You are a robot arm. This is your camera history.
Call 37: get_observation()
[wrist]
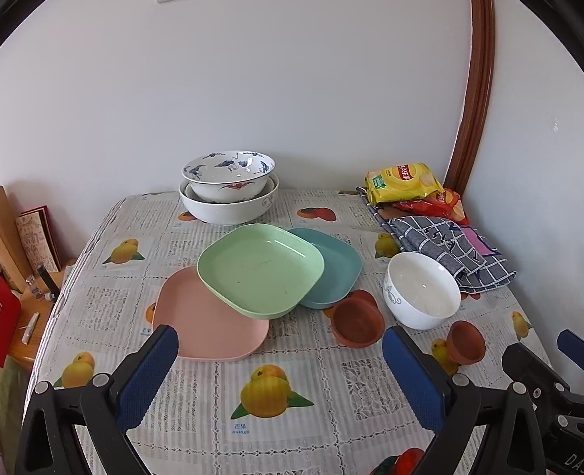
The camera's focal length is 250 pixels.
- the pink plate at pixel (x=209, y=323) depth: 0.280 metres
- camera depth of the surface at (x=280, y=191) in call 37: 0.594 metres
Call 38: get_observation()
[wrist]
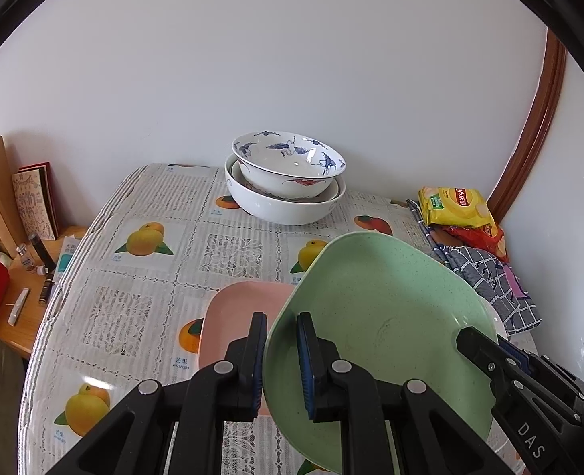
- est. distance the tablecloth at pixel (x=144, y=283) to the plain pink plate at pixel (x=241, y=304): 0.124 metres
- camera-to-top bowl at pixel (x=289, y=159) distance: 0.451 metres
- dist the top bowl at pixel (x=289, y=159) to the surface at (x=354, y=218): 0.165 metres
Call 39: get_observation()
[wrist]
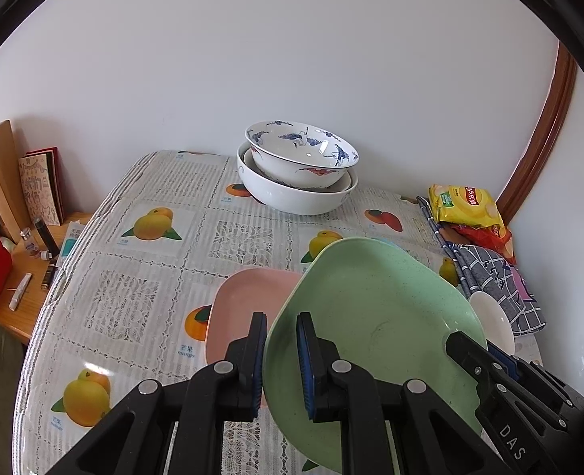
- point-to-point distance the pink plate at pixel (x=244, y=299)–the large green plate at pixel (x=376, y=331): 0.146 metres
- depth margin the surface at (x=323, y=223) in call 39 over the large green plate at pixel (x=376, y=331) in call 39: 0.240 metres
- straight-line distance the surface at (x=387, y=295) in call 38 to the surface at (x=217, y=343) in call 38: 0.164 metres
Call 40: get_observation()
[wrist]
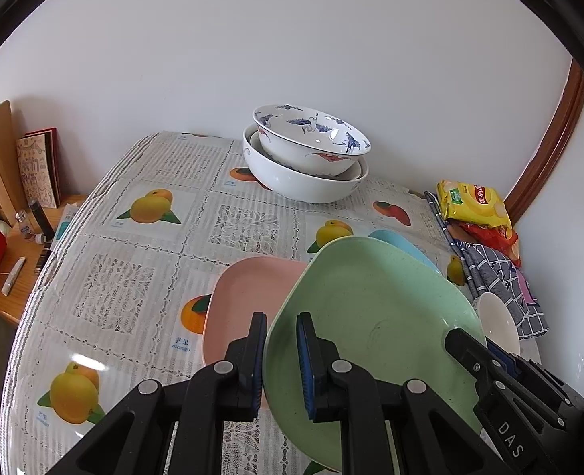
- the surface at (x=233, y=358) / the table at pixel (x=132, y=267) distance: 0.201 metres
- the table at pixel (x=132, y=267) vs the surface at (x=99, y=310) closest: the surface at (x=99, y=310)
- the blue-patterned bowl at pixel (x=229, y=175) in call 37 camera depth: 0.525 metres
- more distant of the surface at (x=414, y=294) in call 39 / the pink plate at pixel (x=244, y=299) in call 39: the pink plate at pixel (x=244, y=299) in call 39
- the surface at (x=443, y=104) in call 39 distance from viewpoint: 0.413 metres
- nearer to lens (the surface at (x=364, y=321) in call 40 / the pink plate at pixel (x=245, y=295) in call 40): the surface at (x=364, y=321) in call 40
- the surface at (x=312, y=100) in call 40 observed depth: 0.411 metres
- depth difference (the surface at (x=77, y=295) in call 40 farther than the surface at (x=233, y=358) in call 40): 0.095 metres
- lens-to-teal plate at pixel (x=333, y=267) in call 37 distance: 0.385 metres
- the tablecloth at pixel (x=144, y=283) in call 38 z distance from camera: 0.255 metres
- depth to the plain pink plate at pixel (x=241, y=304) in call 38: 0.254 metres
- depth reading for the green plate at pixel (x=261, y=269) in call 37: 0.329 metres
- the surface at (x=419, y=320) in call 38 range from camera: 0.148 metres
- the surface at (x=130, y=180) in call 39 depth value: 0.359 metres
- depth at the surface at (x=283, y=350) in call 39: 0.112 metres
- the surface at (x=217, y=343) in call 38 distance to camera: 0.217 metres
